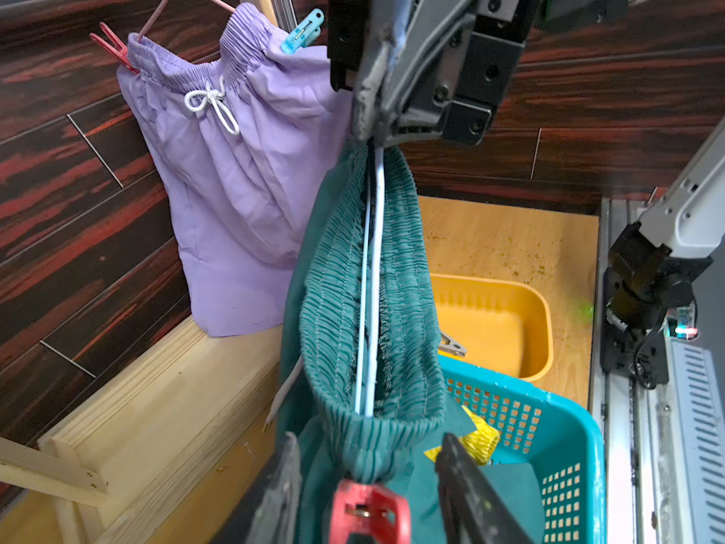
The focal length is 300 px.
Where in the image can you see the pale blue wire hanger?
(376, 282)

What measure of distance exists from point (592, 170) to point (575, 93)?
0.496ft

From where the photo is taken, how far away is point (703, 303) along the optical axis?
456 mm

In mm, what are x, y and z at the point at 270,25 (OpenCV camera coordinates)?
(-92, -231, 308)

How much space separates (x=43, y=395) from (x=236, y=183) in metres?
0.440

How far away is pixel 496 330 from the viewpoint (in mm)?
488

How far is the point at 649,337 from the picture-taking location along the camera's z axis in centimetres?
40.7

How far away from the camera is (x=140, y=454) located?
0.455m

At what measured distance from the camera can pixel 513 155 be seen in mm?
672

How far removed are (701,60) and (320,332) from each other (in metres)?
0.703

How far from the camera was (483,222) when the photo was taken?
0.683 metres

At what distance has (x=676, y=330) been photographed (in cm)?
42.0

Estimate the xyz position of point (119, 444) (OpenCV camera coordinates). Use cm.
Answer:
(-37.9, 25.1, 47.2)

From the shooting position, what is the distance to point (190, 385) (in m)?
0.522

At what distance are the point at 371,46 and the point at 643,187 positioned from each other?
72.5 cm

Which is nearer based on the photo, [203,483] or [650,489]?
[650,489]

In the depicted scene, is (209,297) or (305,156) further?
(209,297)

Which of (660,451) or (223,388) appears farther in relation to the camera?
(223,388)

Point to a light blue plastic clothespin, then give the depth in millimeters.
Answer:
(302, 28), 309 millimeters
